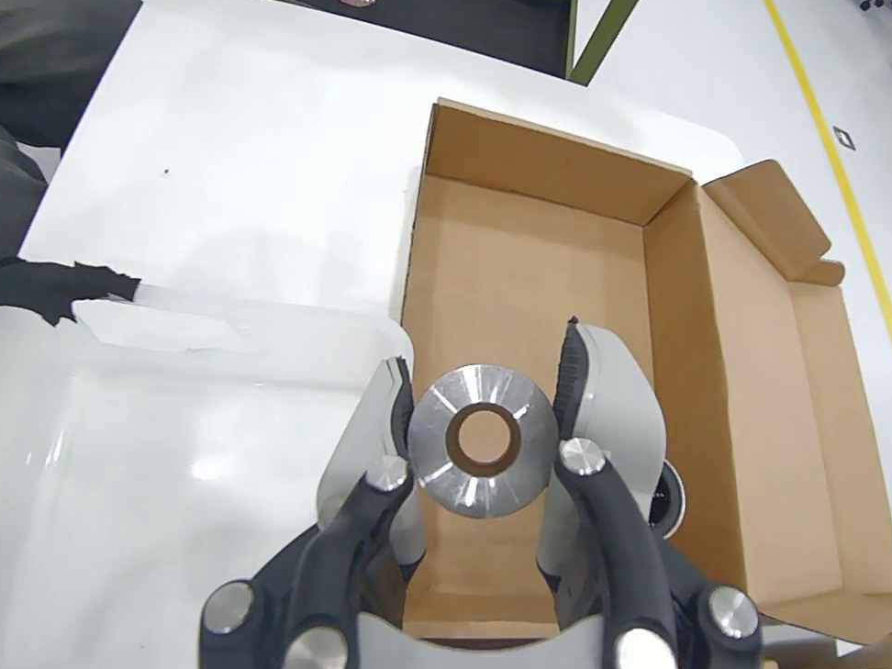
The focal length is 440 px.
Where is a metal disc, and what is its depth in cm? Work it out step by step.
Position in the image: (473, 487)
Edges: (463, 515), (500, 367)
Size in the image = √((500 - 463)² + (515 - 367)²) = 153 px
Real size ≈ 4.0 cm
Distance from the camera = focal length · real size / size in the image = 440 · 4.0 / 153 = 11.5 cm
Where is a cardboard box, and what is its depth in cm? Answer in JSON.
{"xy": [534, 228], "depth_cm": 36.5}
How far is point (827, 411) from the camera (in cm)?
41.7
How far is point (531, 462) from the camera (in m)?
0.115
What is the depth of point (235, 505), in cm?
25.0
